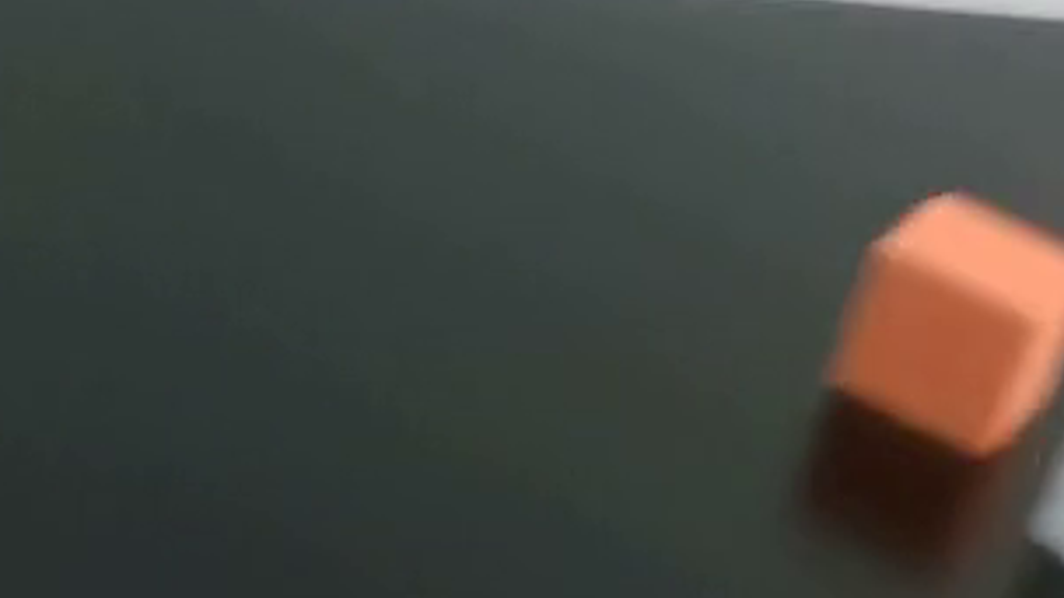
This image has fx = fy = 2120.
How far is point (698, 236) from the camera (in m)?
0.509
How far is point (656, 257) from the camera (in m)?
0.495
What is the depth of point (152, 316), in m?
0.429
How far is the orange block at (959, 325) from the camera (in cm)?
46.7
